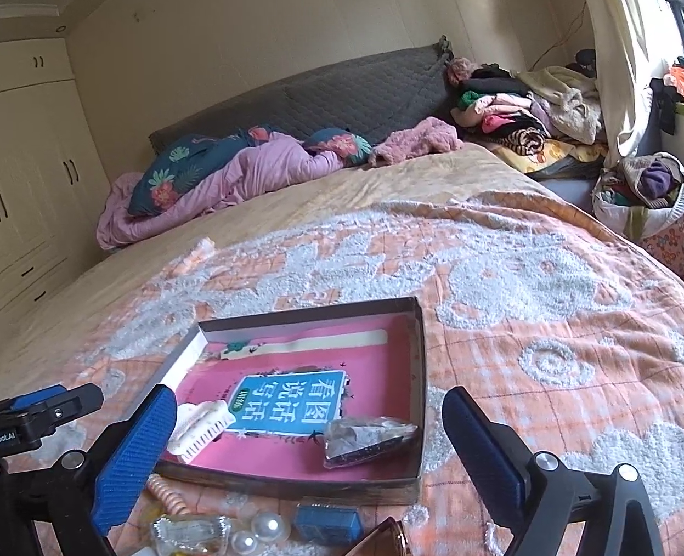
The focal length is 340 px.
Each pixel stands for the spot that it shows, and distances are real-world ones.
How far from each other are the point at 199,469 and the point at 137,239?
5.226 feet

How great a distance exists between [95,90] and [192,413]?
315.6 centimetres

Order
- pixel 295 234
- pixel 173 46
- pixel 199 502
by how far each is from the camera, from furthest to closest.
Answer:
pixel 173 46 → pixel 295 234 → pixel 199 502

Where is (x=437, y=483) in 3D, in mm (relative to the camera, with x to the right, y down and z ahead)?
(74, 147, 205)

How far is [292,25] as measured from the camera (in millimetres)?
1786

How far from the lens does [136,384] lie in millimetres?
395

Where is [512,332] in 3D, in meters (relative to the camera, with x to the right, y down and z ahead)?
(0.184, 0.055, 0.325)

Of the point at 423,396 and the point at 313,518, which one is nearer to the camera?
the point at 313,518

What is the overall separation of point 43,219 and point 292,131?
1926 mm

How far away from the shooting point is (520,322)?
33.7cm

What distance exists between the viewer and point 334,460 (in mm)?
228

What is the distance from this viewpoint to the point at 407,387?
302 mm

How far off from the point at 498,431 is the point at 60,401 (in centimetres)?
21.9

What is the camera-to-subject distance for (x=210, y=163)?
4.874 ft

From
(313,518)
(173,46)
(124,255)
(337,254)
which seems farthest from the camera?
(173,46)

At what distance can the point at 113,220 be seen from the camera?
145.1 centimetres

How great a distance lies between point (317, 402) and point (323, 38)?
227.8 centimetres

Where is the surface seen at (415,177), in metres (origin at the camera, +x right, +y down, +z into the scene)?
(0.242, -0.325, 1.049)

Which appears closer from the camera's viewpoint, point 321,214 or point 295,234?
point 295,234

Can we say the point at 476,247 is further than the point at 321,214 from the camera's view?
No

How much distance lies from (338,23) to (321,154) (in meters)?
1.127

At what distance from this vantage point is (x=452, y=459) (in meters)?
0.218

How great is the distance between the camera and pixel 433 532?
0.571ft
